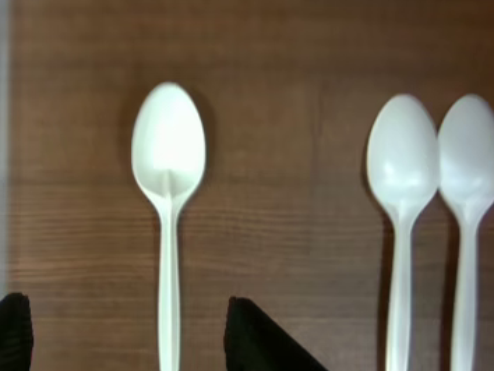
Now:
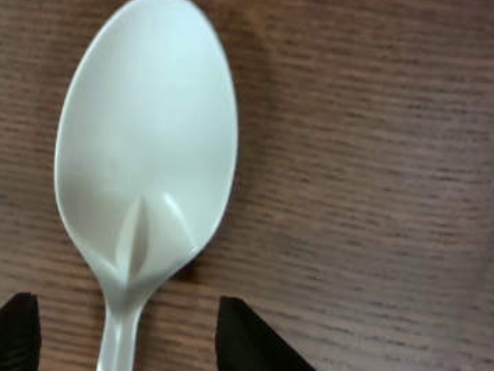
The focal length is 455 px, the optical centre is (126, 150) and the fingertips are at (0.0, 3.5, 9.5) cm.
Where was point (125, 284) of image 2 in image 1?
[169, 206]
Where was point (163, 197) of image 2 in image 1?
[178, 168]
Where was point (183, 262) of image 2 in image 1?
[191, 194]
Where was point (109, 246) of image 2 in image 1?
[160, 190]
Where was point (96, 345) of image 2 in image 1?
[158, 244]
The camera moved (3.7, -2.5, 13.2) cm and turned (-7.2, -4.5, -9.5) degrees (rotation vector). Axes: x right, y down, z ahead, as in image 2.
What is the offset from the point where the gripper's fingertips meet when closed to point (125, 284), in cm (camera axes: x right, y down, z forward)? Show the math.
Match in image 1: (169, 206)
Lens distortion: small
With the camera's turn undone = (169, 206) rotated by (7.2, 4.5, 9.5) degrees = (200, 158)
Disparity in y = 158 - 284 = -126 px
Pixels from centre = 158 - 150 = 8 px
Depth = (focal length * move down - pixels from centre * move ahead) / disparity = (455 * (-2.5) - 8 * 13.2) / (-126) = (-1137.5 - 105.6) / (-126) = -1243.1 / (-126) = 9.9 cm
Right of the camera = (x - centre x) * depth / focal length = (125 - 126) * 9.9 / 455 = 0.0 cm
Down from the camera = (y - centre y) * depth / focal length = (284 - 150) * 9.9 / 455 = 2.9 cm
From the fingertips = (right, down, depth) - fingertips = (0.0, 2.9, 9.9) - (0.0, 3.5, 9.5) = (0.0, -0.6, 0.4) cm
Would the fingertips close on that exact spot? maybe
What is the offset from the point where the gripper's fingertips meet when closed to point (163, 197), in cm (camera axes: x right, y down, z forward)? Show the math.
Match in image 1: (178, 168)
Lens distortion: small
With the camera's turn undone = (178, 168) rotated by (7.2, 4.5, 9.5) degrees = (216, 122)
Disparity in y = 122 - 197 = -75 px
Pixels from centre = 122 - 150 = -28 px
Depth = (focal length * move down - pixels from centre * move ahead) / disparity = (455 * (-2.5) - (-28) * 13.2) / (-75) = (-1137.5 - (-369.6)) / (-75) = -767.9 / (-75) = 10.2 cm
Right of the camera = (x - centre x) * depth / focal length = (163 - 126) * 10.2 / 455 = 0.8 cm
Down from the camera = (y - centre y) * depth / focal length = (197 - 150) * 10.2 / 455 = 1.1 cm
From the fingertips = (right, down, depth) - fingertips = (0.8, 1.1, 10.2) - (0.0, 3.5, 9.5) = (0.8, -2.4, 0.7) cm
Would the fingertips close on that exact spot? no
